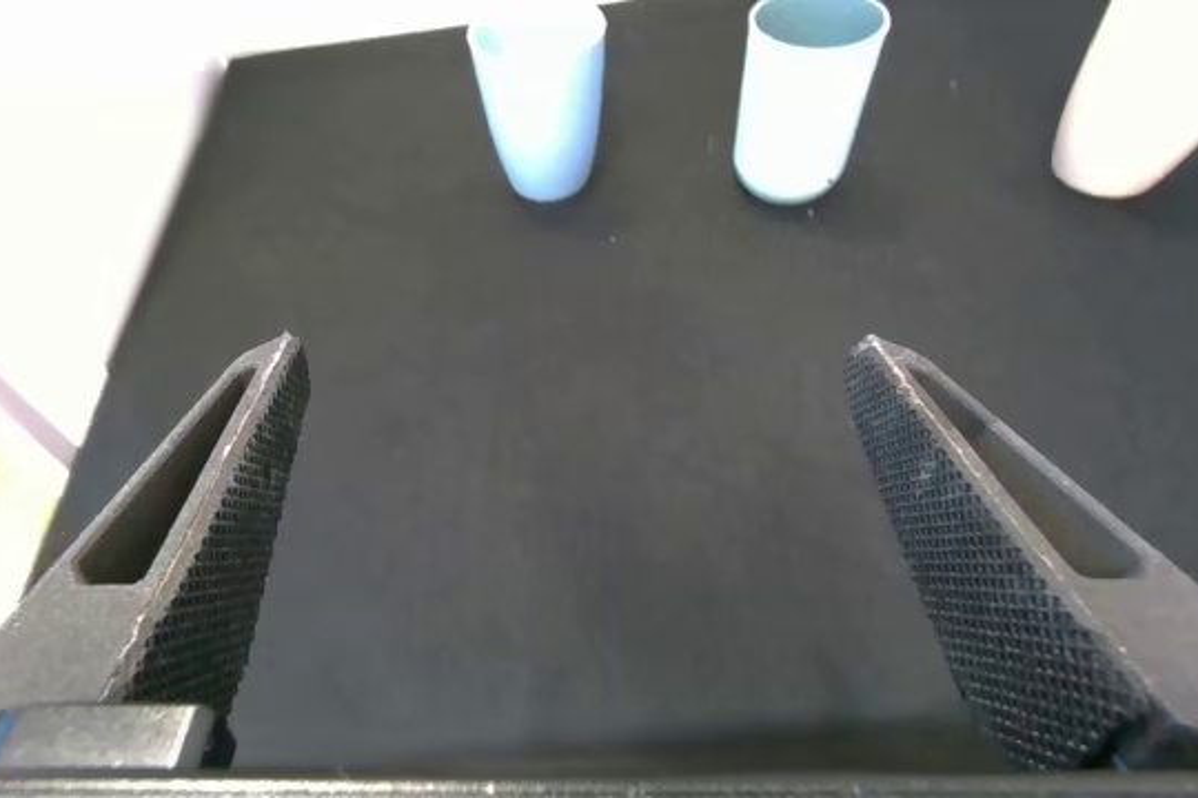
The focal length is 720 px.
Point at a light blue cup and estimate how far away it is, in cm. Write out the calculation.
Location: (540, 89)
Edge pixels: (482, 100), (600, 100)
Span in pixels = 600 - 482 = 118 px
Actual span: about 6.9 cm
Depth = focal length * actual span / span in pixels = 720 * 6.9 / 118 = 42.1 cm
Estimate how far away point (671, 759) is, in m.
0.266
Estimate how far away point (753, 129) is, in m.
0.414
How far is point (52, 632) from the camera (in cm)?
7.2
